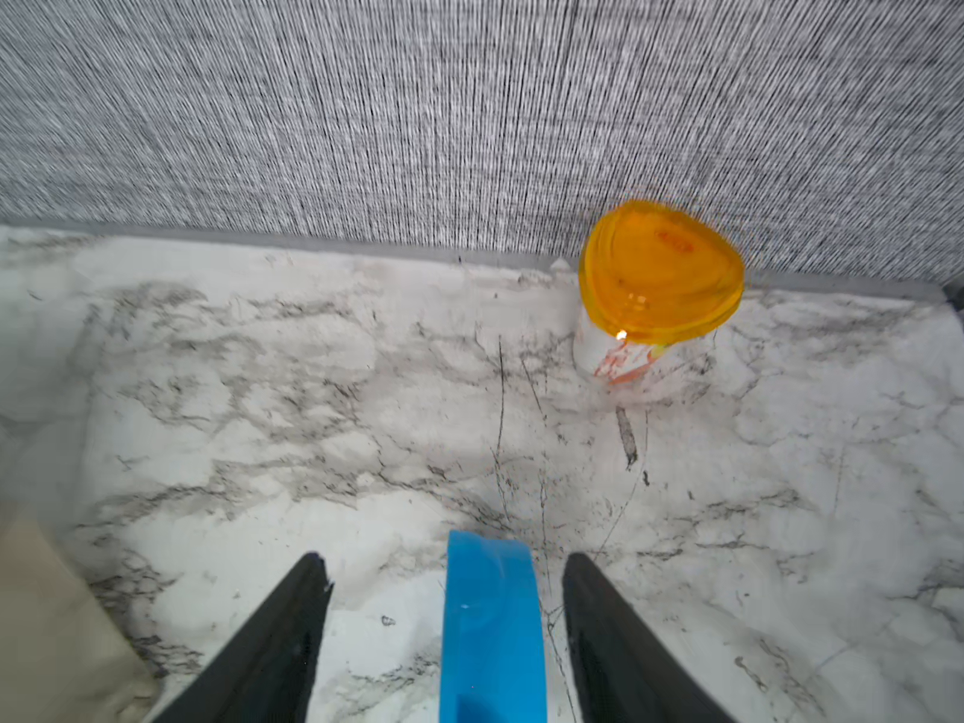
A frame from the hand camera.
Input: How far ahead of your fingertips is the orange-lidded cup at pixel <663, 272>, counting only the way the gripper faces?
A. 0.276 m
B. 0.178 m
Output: B
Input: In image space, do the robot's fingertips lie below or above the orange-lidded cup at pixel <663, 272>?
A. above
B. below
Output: B
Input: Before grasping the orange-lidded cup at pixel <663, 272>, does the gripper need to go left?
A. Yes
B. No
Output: B
